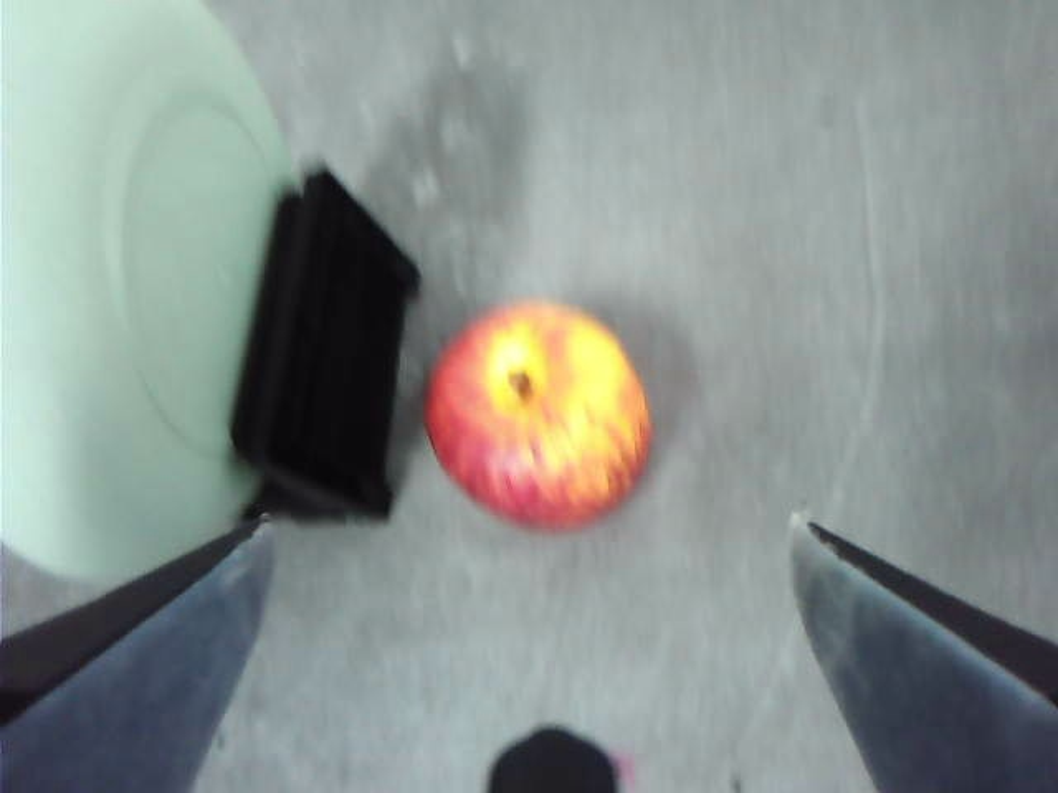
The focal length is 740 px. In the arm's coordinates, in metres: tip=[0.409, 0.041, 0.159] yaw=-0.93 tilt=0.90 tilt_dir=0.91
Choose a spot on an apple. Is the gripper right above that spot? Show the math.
Apple: at (541, 415)
Spot straight below the gripper: (665, 657)
Error right in the picture ≈ -0.023 m
Error up in the picture ≈ 0.062 m
Picture right, in the arm's axes = (cos(yaw), sin(yaw)) = (cos(-0.93), sin(-0.93)) = (0.598, -0.802)
Picture up, in the arm's axes = (-sin(yaw), cos(yaw)) = (0.802, 0.598)
Move = error right * picture right + error up * picture up = -0.023 * (0.598, -0.802) + 0.062 * (0.802, 0.598) = (0.036, 0.056) m
Target = tip + move = (0.409, 0.041) + (0.036, 0.056) = (0.445, 0.097) m
Length of the move = sqrt(0.036^2 + 0.056^2) = 0.067 m
Lined up (within 0.02 m)? 0.067 >= 0.02, so no
